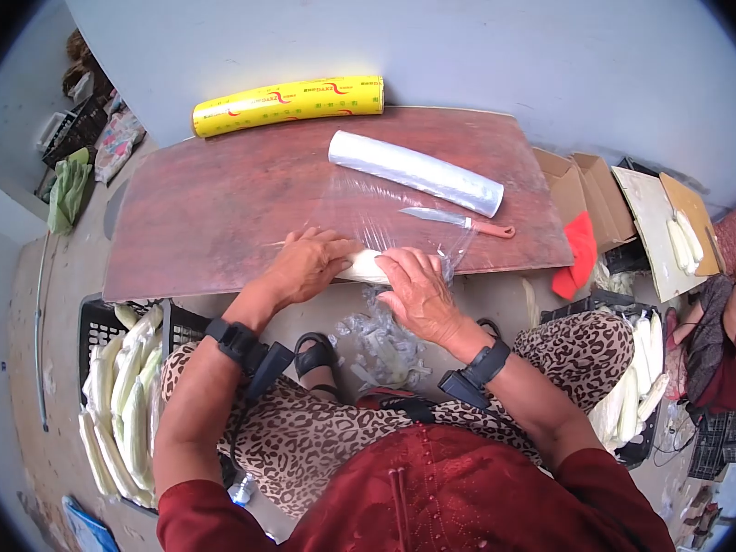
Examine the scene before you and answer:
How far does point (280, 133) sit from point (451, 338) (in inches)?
19.76

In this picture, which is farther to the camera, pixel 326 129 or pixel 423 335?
pixel 326 129

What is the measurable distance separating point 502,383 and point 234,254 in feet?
1.461

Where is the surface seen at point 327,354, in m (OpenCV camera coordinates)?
(-0.096, 0.185, 0.648)

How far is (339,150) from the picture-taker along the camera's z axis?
0.442m

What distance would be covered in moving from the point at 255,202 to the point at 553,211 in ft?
1.891

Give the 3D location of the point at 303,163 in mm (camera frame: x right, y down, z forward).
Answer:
(-121, -212, 493)

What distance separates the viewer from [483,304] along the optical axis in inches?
27.96

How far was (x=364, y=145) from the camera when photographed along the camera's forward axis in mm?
435

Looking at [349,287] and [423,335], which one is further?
[349,287]

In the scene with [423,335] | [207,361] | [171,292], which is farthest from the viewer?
[171,292]

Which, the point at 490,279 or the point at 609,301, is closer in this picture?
the point at 609,301

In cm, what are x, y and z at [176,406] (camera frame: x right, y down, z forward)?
(-18.5, 12.3, 20.4)

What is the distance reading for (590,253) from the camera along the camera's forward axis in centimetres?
46.7

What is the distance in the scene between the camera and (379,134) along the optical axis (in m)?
0.508

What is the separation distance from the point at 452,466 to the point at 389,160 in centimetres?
43.3

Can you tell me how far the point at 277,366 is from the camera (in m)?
0.299

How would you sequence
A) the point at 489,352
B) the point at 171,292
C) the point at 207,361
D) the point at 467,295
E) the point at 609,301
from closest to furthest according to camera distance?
1. the point at 207,361
2. the point at 489,352
3. the point at 171,292
4. the point at 609,301
5. the point at 467,295

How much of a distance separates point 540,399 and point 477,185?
327mm

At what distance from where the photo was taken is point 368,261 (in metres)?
0.385

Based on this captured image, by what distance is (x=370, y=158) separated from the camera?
43.3 cm

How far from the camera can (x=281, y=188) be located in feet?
1.567

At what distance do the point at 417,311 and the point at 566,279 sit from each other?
0.454m
